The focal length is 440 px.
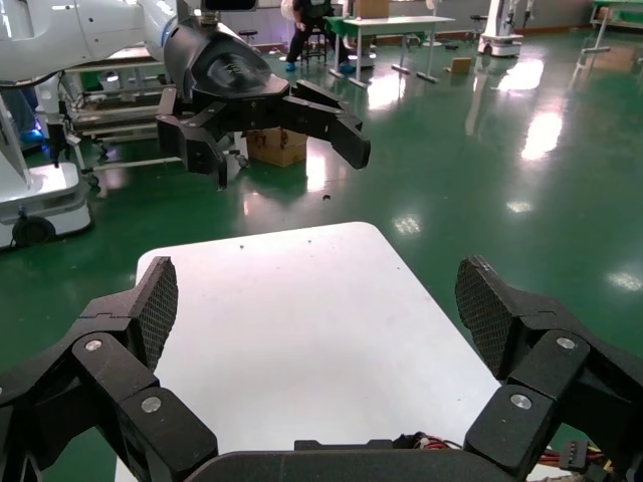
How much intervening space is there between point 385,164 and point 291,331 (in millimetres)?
2701

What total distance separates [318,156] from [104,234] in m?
1.718

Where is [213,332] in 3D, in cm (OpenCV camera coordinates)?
(-20.3, 17.2, 80.3)

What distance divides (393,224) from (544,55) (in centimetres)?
568.7

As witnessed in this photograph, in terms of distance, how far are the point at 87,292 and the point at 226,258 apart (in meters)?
1.477

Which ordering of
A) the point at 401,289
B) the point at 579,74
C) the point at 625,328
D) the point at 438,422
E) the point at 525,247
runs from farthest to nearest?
the point at 579,74 > the point at 525,247 > the point at 625,328 > the point at 401,289 > the point at 438,422

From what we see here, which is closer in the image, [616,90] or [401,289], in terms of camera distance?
[401,289]

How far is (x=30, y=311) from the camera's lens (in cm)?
200.6

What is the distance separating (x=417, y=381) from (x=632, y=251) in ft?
7.103

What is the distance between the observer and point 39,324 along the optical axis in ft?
6.331

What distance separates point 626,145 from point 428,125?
5.079ft

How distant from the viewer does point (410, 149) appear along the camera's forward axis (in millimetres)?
3596

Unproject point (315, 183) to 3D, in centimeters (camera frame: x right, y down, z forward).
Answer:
(-4.6, -40.3, 306.9)

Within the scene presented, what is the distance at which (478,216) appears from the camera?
2658 millimetres

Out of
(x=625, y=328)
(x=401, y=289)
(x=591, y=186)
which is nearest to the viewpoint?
(x=401, y=289)

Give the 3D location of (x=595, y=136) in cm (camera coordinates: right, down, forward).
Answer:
(228.5, -88.2, 385.6)

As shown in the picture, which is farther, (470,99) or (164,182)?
(470,99)

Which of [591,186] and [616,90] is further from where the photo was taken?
[616,90]

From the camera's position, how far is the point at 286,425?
0.643 meters

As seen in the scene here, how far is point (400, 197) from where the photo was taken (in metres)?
2.868

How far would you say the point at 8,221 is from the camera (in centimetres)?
239.0

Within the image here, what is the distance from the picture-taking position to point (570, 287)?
2081 mm

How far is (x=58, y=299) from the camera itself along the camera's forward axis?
206.1cm
